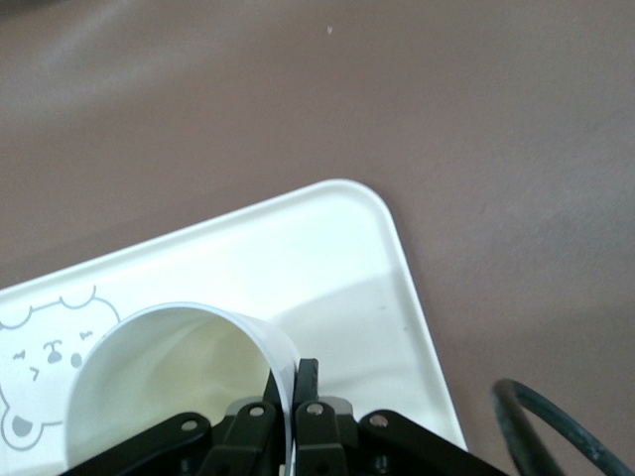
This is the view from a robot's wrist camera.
1. Find the distance between the spot at 106,163 and the spot at 138,50. Use cm. Reply in plain English.
Just about 8.6 centimetres.
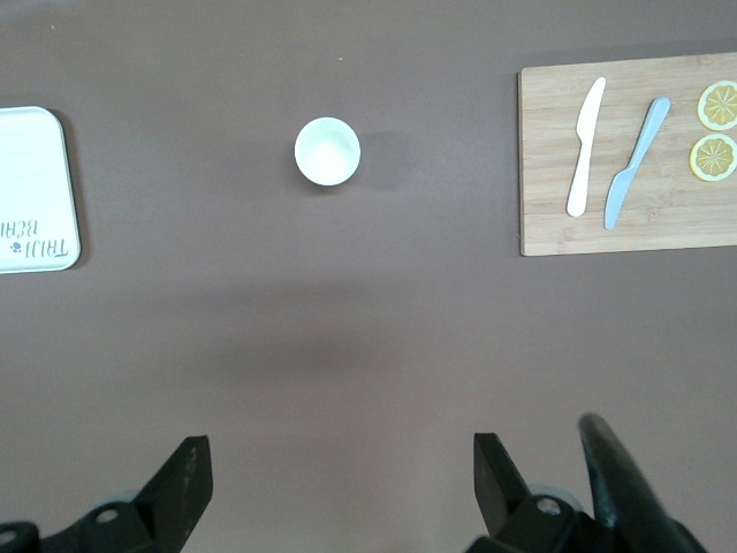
2. Find the distance between the spot at 319,191 and the spot at 90,398. Use cm. Reply in plain English.
Just about 45.8 centimetres.
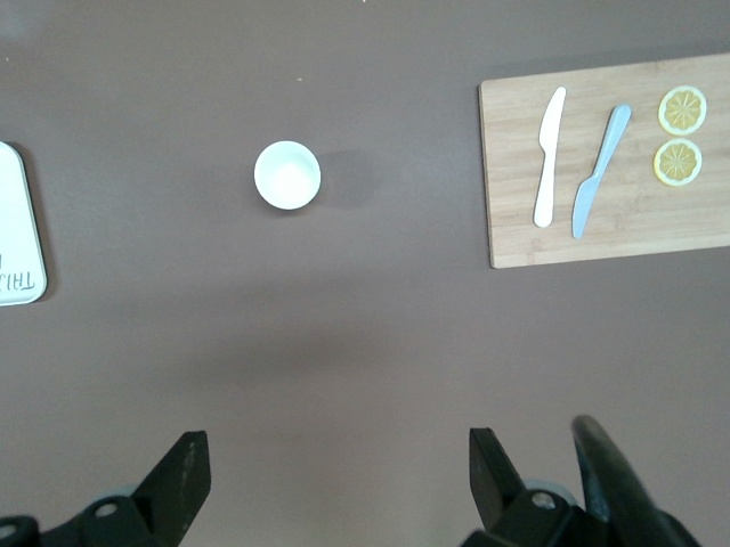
3. Find the distance between the spot at 380,300 and the spot at 705,195. Use cm. Reply in plain English.
Just about 44.0 centimetres.
